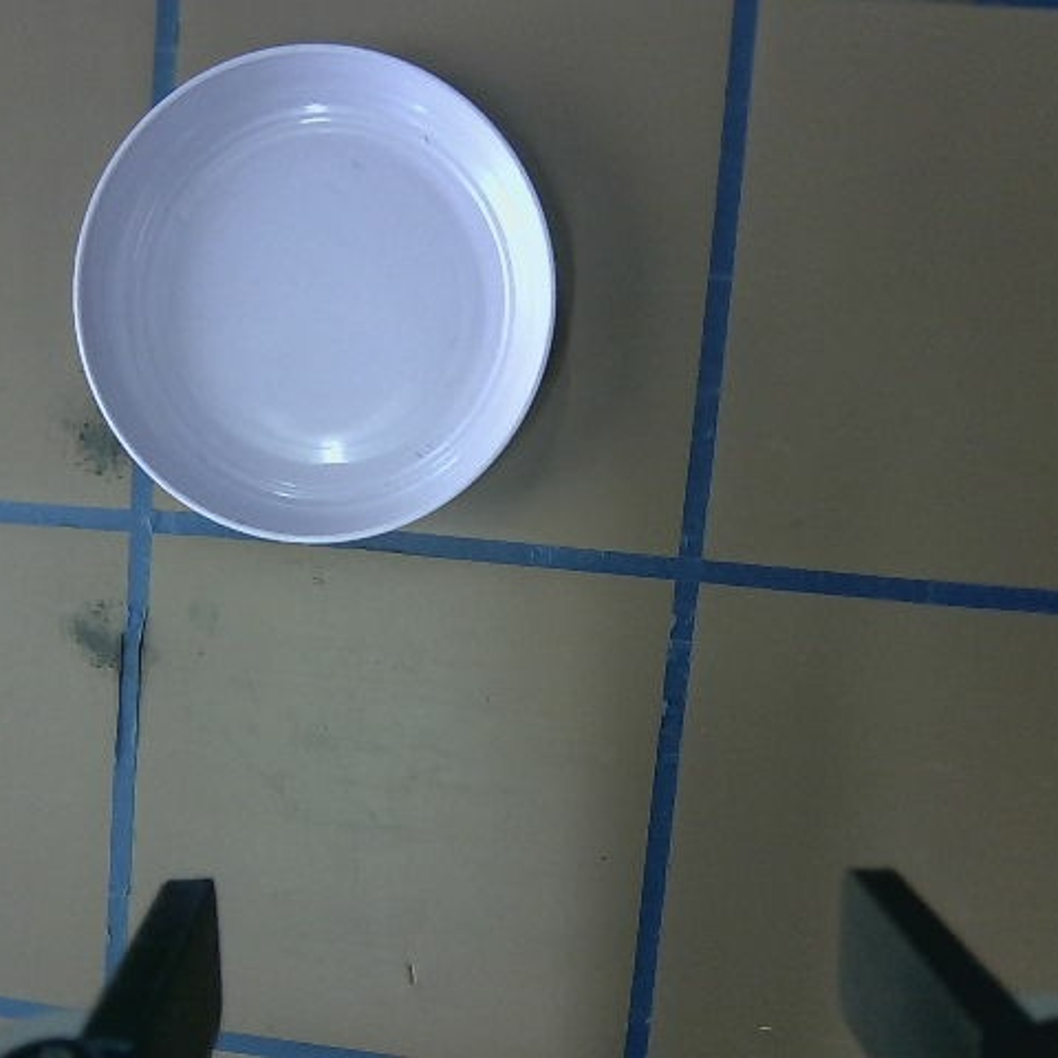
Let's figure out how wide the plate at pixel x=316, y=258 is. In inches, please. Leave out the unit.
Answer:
7.7
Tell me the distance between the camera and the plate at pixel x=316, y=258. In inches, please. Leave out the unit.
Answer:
16.9
